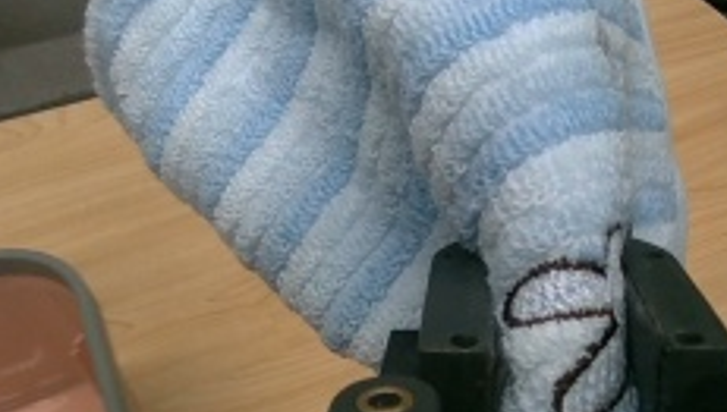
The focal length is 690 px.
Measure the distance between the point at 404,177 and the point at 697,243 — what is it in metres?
0.33

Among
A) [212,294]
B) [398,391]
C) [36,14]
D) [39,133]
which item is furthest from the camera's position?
[36,14]

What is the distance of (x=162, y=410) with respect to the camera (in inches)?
12.90

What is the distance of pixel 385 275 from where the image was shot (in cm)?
9.9

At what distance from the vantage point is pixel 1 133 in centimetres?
46.3

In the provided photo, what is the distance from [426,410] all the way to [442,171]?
0.03 metres

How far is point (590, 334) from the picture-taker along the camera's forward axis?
82 millimetres

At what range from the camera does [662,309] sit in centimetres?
7.6

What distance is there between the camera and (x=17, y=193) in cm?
42.9

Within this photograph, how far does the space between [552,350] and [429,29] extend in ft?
0.14

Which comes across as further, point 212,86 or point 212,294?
point 212,294

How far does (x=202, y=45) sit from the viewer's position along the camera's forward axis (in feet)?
0.35

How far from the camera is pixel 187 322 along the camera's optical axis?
359 millimetres

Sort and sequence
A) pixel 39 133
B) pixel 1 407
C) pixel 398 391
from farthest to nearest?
pixel 39 133
pixel 1 407
pixel 398 391

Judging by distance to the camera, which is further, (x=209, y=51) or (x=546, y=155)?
(x=209, y=51)

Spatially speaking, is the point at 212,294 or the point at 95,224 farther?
the point at 95,224

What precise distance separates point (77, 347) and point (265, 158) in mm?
249

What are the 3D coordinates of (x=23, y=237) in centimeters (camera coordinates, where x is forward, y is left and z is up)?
(40.5, 18.1, -1.8)

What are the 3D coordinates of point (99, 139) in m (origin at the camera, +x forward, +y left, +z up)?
(0.455, 0.159, 0.039)

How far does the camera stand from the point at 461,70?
85mm

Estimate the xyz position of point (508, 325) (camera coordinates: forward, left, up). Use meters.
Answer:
(0.084, -0.018, -0.015)

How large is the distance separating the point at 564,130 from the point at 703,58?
0.47m

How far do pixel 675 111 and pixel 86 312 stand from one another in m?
0.38
